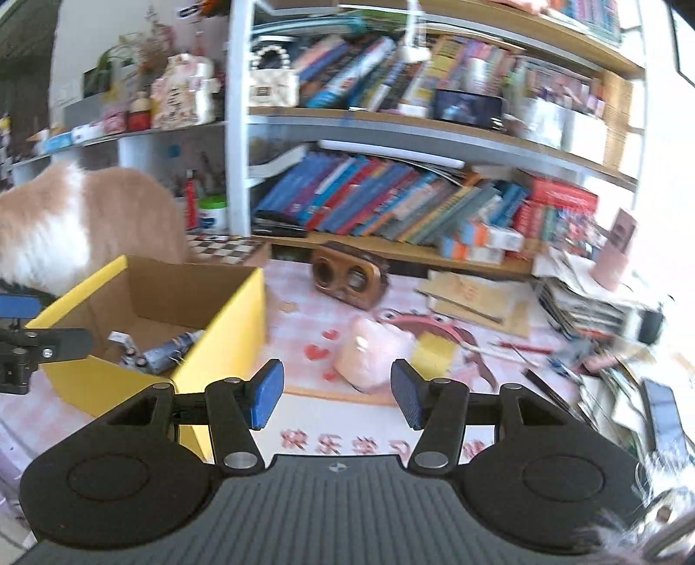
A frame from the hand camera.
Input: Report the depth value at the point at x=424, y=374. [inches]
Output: 12.8 in
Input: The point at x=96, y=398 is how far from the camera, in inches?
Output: 10.1 in
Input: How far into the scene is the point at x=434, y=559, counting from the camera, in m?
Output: 0.033 m
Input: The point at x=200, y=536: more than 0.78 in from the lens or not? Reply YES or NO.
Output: YES
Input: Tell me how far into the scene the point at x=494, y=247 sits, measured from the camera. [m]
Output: 0.652 m
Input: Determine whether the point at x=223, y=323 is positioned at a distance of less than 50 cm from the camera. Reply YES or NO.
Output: YES
